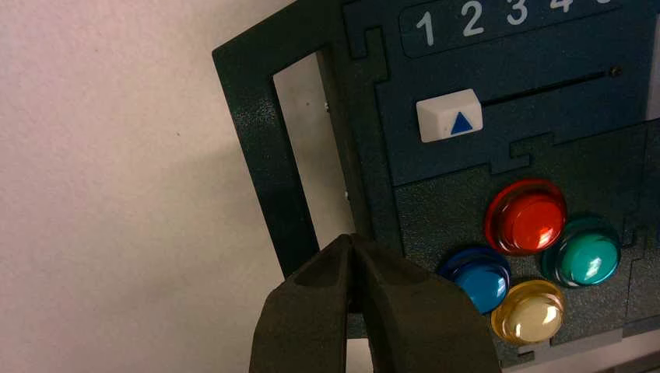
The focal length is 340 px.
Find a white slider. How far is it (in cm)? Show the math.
Location: (448, 116)
Edge pixels: (419, 123), (481, 107)
Apparent span = sqrt((481 - 419)^2 + (123 - 107)^2) = 64 px
Real span: about 2.0 cm
Distance = focal length * real span / apparent span = 340 * 2.0 / 64 = 10.6 cm
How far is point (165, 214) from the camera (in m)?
0.21
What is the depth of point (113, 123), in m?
0.19
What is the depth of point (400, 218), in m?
0.12
